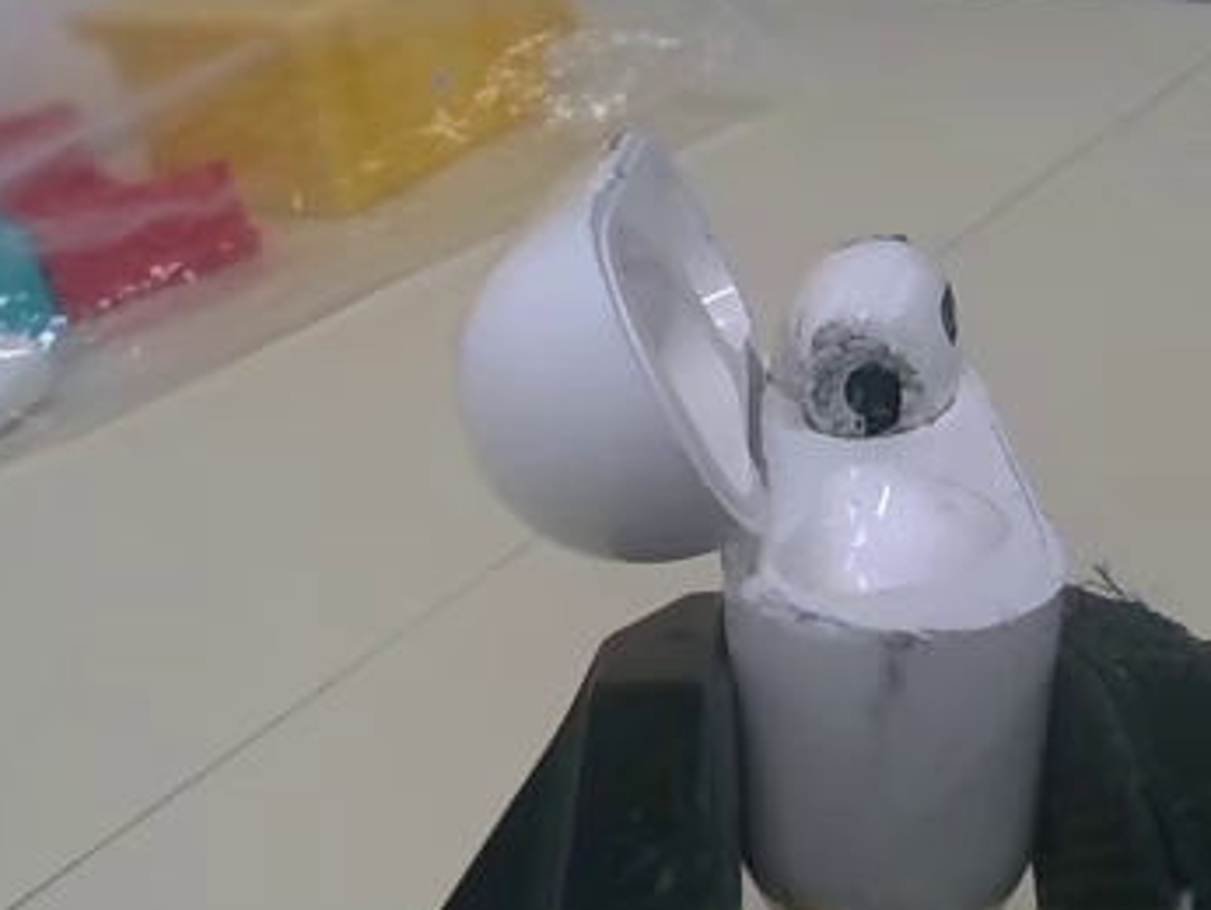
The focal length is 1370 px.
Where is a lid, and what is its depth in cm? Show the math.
Pixel: (614, 376)
Endpoints: (540, 219), (689, 555)
Span in pixels = sqrt((689 - 540)^2 + (555 - 219)^2) = 368 px
Actual span: about 2.1 cm
Depth = focal length * actual span / span in pixels = 1370 * 2.1 / 368 = 7.8 cm
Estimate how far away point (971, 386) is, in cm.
8.4
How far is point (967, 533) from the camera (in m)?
0.076
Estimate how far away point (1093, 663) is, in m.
0.077
